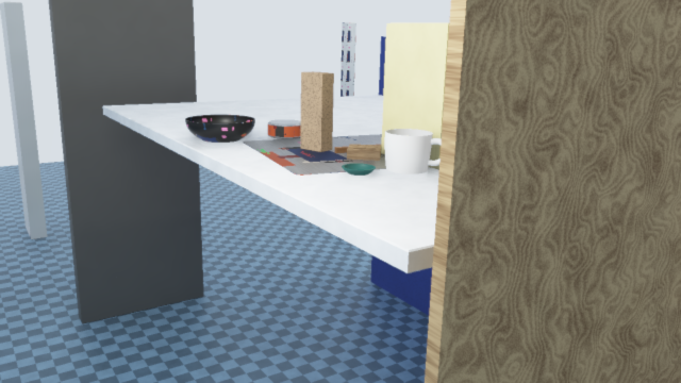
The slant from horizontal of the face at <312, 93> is 90 deg.
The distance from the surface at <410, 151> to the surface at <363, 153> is 145 millimetres.
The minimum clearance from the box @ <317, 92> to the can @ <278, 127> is 99 millimetres.
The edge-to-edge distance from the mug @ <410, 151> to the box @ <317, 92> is 175 millimetres.
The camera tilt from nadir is 75 deg.
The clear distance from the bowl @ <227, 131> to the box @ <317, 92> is 128 millimetres.
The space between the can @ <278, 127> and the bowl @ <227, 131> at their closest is 36 millimetres.
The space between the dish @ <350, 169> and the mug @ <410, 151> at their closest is 29 millimetres.
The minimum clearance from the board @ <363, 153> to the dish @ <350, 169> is 90 millimetres.
